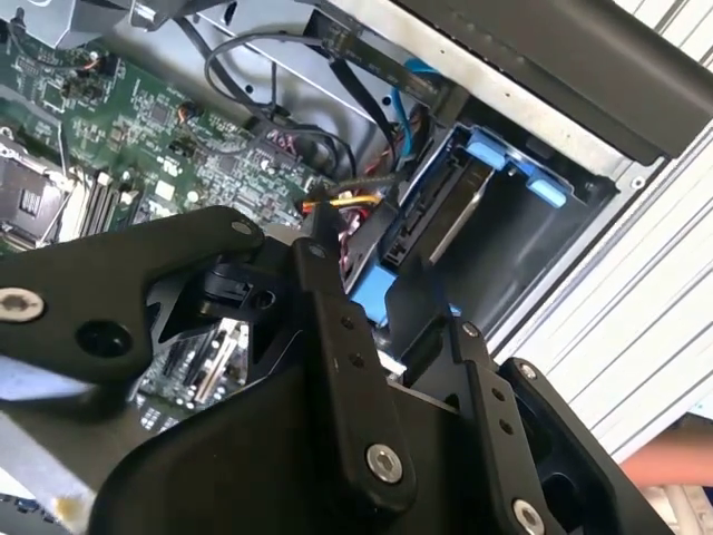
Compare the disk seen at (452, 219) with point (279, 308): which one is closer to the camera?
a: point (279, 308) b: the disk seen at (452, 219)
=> a
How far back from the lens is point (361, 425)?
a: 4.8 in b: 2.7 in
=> b
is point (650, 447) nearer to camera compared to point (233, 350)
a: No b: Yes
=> a
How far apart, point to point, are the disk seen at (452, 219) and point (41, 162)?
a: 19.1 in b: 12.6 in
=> b
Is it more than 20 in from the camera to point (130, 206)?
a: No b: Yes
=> a
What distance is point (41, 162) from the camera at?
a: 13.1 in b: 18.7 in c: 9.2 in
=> a
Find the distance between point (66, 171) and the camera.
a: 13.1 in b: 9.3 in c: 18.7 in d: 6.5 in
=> a
